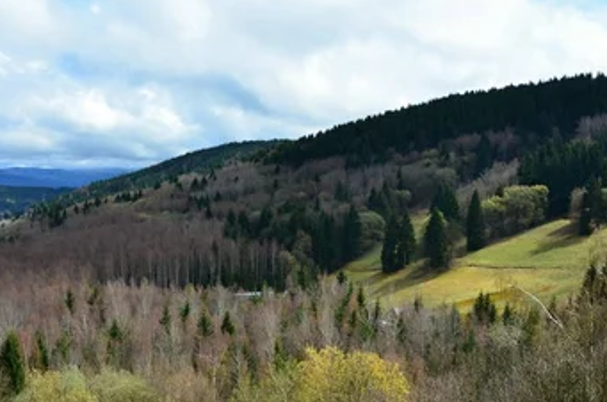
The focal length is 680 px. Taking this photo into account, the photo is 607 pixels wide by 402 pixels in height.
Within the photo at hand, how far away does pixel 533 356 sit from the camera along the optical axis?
4501cm

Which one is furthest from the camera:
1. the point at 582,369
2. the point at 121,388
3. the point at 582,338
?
the point at 121,388

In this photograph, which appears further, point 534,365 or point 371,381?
point 371,381

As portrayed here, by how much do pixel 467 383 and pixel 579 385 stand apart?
1491 cm

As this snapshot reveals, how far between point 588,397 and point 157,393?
39699mm

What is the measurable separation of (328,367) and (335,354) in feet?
6.74

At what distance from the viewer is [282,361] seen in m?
73.0

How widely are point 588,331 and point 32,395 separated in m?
46.4

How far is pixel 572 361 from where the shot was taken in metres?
36.1

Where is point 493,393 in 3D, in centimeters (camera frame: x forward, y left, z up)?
(4215, -1200, -1220)

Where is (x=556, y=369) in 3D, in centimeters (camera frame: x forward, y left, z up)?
(3632, -1372, -916)

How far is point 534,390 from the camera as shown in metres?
37.5

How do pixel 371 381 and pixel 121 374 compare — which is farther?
pixel 121 374

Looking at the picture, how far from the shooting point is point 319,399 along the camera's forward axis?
4568 centimetres

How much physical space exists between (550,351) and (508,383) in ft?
12.4

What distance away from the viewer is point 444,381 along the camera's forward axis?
5258cm

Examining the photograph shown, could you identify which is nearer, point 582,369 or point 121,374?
point 582,369

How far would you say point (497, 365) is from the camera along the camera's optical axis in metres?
68.8

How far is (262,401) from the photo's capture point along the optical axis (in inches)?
1676

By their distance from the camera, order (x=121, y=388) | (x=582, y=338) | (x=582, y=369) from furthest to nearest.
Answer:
1. (x=121, y=388)
2. (x=582, y=338)
3. (x=582, y=369)

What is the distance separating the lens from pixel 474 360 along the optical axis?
7724 cm

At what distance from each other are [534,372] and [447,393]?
7.12 meters

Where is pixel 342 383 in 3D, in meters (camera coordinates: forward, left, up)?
(50.92, -2.98, -13.86)
